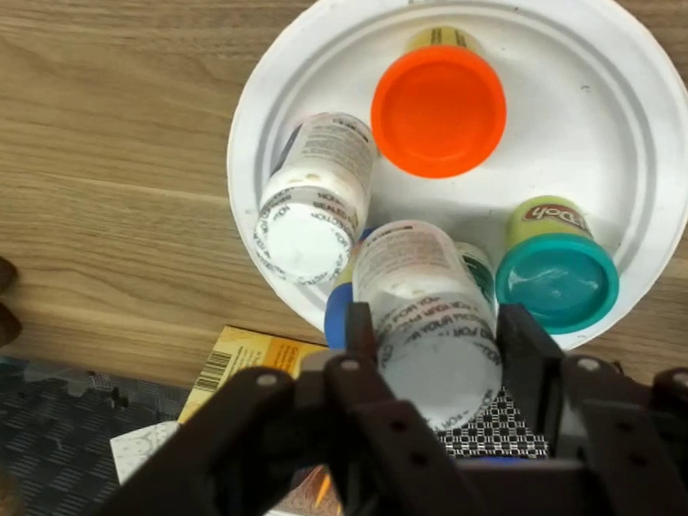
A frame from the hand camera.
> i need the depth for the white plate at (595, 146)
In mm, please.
Approximately 259 mm.
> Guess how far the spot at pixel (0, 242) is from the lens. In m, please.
Approximately 0.366 m.
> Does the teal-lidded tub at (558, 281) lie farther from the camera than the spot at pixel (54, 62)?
No.
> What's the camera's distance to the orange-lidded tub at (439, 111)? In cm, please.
Approximately 21.1 cm.
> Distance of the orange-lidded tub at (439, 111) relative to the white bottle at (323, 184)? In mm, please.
Approximately 52 mm.
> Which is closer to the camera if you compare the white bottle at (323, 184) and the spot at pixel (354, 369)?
The spot at pixel (354, 369).
